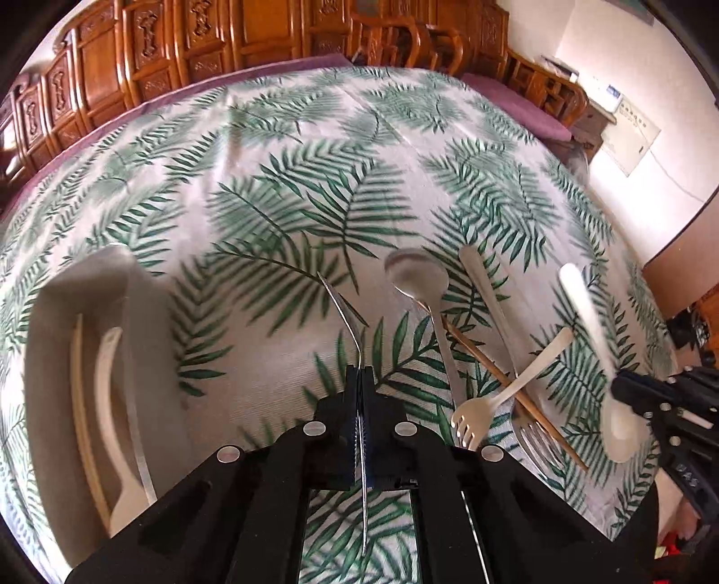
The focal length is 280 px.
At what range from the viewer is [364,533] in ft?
0.371

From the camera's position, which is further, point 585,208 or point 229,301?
point 585,208

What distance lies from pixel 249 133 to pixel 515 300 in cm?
32.6

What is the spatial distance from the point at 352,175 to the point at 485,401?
0.213 metres

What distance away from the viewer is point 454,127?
0.311 m

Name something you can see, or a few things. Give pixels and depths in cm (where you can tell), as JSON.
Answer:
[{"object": "grey utensil tray", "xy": [54, 342]}, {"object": "steel fork", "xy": [535, 436], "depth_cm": 14.6}, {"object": "bench", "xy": [267, 33]}, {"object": "chopstick", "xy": [508, 382], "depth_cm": 15.6}, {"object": "metal spoon", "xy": [344, 310], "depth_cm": 17.4}]

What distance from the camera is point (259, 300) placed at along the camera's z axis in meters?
0.171

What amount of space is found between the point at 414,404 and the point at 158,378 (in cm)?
14.5

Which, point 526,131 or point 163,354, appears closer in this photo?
point 163,354

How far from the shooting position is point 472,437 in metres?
0.134

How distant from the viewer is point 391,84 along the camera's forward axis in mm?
373

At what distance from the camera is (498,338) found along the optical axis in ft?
0.576

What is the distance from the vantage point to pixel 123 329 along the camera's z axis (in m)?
0.096

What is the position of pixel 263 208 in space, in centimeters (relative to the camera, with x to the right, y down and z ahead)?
(-7.8, -7.9, 20.6)

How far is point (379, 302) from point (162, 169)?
0.286 m

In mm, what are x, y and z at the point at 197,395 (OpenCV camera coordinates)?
(-98, 54, 140)

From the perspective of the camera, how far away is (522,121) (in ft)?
2.125

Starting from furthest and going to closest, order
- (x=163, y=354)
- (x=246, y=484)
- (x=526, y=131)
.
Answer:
(x=526, y=131) > (x=163, y=354) > (x=246, y=484)
